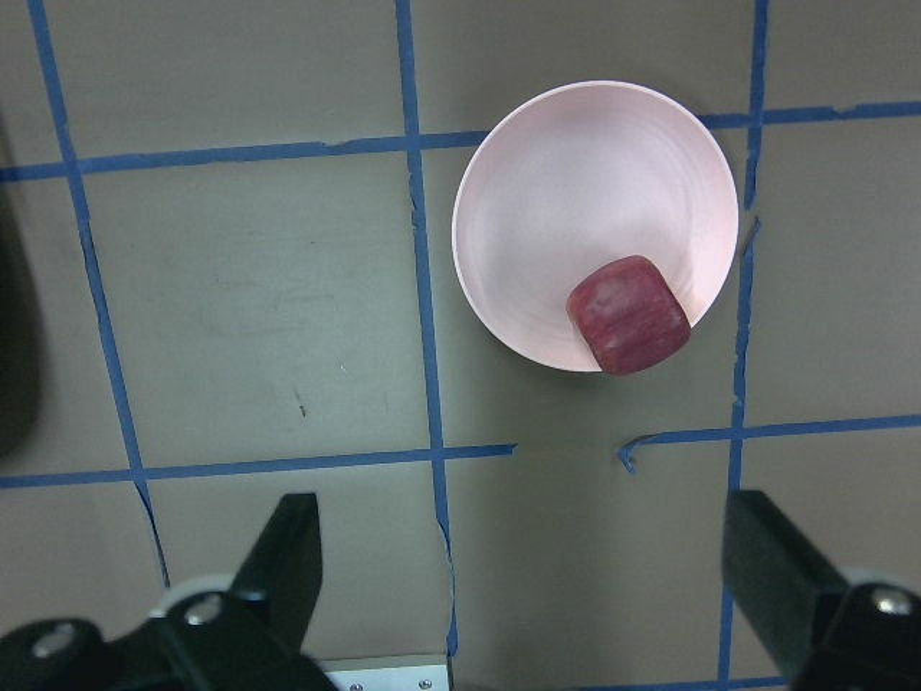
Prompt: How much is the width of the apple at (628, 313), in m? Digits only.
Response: 0.063

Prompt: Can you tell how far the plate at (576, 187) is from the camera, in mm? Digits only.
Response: 474

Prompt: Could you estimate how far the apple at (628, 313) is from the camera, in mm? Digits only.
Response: 428

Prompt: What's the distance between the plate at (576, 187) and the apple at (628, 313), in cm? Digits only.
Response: 10.4

